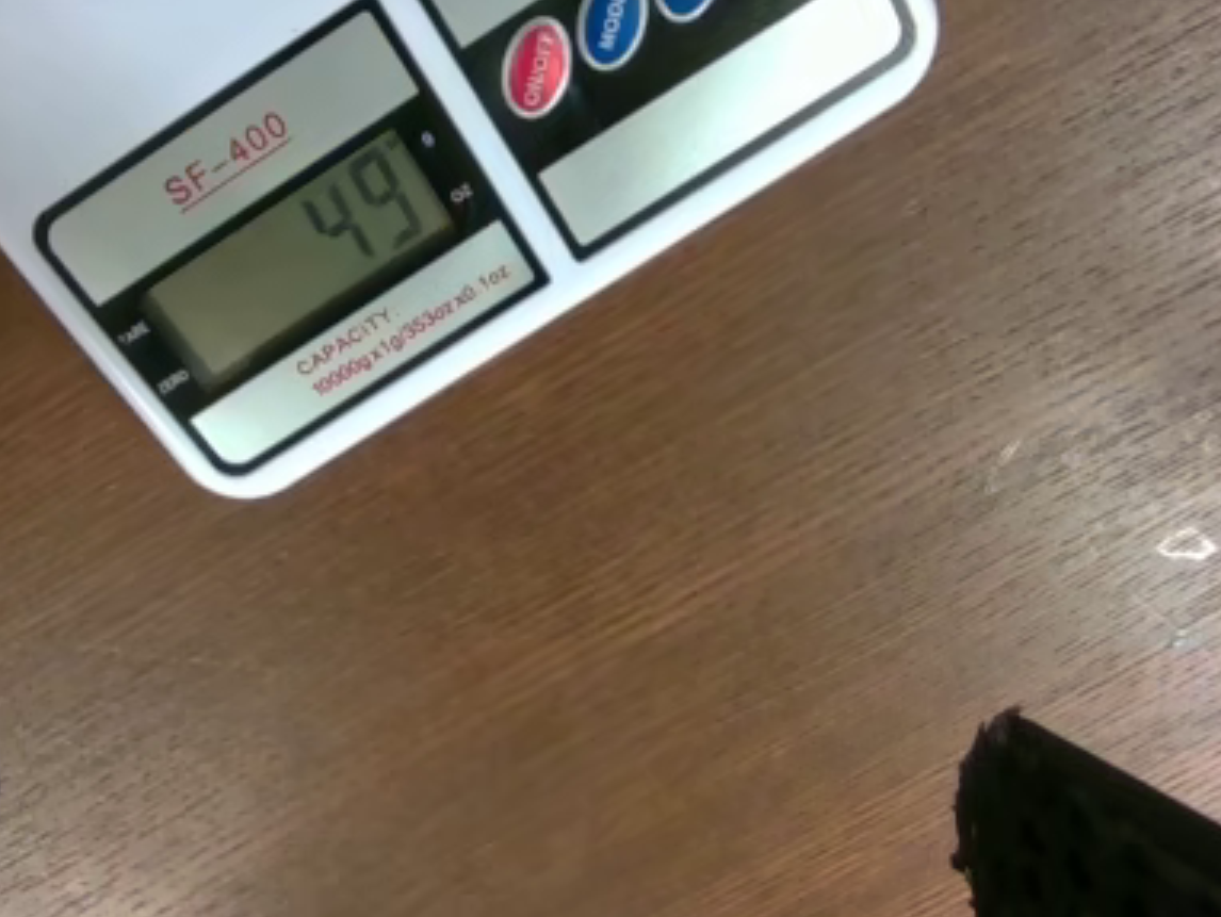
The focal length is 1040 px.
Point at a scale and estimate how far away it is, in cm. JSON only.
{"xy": [334, 78], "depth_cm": 16.6}
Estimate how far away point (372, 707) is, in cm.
21.8
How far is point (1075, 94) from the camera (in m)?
0.194
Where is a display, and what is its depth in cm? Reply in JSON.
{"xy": [359, 218], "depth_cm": 17.5}
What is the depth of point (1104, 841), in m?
0.078
